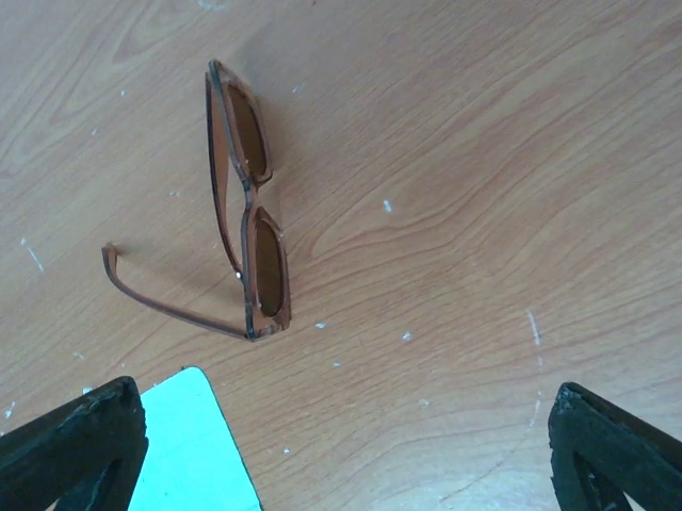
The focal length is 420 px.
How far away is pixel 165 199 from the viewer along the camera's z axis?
0.883 feet

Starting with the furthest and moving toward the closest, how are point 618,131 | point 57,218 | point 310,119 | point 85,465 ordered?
point 57,218 > point 310,119 > point 618,131 > point 85,465

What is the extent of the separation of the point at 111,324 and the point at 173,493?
0.382 feet

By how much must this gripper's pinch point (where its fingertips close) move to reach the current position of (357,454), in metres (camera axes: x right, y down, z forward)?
(0.008, 0.075, 0.126)

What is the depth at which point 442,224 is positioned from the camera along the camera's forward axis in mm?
212

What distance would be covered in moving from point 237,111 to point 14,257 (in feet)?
0.76

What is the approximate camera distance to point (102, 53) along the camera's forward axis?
0.957 ft

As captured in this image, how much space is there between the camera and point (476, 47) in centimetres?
20.9

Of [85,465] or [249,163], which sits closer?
[85,465]

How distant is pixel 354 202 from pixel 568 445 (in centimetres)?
16.1

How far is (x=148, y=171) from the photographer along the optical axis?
0.901 ft

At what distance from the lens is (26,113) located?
315 mm

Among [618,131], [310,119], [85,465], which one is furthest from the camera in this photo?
[310,119]

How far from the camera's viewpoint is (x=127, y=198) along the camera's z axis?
0.28 meters

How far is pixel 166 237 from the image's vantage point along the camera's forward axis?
0.27m

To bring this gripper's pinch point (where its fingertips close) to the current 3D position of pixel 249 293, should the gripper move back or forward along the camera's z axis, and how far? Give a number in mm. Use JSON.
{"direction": "forward", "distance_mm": 110}

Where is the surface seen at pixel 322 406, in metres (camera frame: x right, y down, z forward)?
(-0.010, 0.084, 0.229)

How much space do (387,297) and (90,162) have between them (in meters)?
0.23

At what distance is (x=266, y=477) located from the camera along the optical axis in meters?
0.24

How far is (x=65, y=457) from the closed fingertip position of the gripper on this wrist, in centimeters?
5.5

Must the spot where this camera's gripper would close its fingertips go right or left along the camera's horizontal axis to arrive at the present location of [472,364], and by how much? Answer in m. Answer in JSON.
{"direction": "right", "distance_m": 0.063}

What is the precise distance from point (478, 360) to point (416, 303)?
4.1 cm

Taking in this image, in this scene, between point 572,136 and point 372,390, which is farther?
point 372,390

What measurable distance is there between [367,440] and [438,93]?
0.19 meters

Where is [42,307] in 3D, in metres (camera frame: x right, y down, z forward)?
(-0.219, 0.039, 0.302)

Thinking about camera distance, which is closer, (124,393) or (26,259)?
(124,393)

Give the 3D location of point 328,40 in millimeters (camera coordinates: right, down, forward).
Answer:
(-7, -121, 235)
